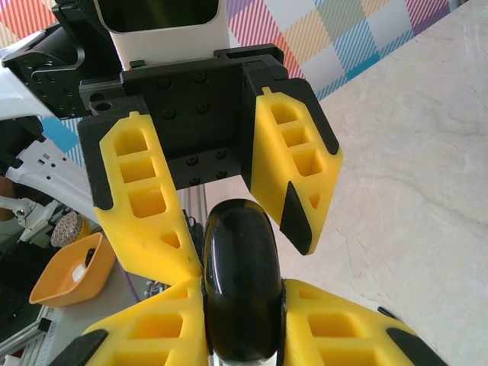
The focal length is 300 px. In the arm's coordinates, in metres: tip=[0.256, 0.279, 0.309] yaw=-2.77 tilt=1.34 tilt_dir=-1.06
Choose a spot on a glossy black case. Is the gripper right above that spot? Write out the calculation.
Glossy black case: pixel (240, 290)
Spot straight below the gripper: (245, 297)
Offset right in the picture ≈ 0.011 m
Offset up in the picture ≈ -0.011 m, after correcting for the viewing angle (in raw pixels, the point is above the landing spot)
Picture right, in the arm's axes = (cos(yaw), sin(yaw)) = (cos(-2.77), sin(-2.77)) = (-0.932, -0.363)
Picture up, in the arm's axes = (-sin(yaw), cos(yaw)) = (0.363, -0.932)
Move = offset right × picture right + offset up × picture up = 0.011 × (-0.932, -0.363) + (-0.011) × (0.363, -0.932) = (-0.014, 0.006) m
New position = tip + move = (0.256, 0.279) + (-0.014, 0.006) = (0.242, 0.285) m
Length of the move = √((-0.014)² + 0.006²) = 0.015 m
Lined up (within 0.02 m)? 0.015 < 0.02, so yes
